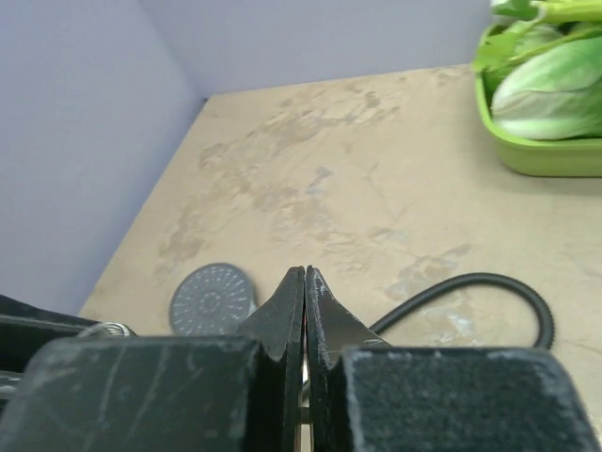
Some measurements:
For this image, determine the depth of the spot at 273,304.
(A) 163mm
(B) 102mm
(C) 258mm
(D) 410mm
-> B
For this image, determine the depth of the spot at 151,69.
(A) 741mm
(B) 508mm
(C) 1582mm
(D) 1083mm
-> A
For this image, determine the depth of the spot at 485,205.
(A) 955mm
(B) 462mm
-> B
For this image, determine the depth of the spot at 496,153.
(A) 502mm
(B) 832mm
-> A
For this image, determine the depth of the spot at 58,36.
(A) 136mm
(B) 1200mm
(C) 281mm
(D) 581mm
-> D
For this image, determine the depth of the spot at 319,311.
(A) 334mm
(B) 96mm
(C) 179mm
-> B
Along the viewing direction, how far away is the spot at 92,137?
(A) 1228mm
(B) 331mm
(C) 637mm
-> C
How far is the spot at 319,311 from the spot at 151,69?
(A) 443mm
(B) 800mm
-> B
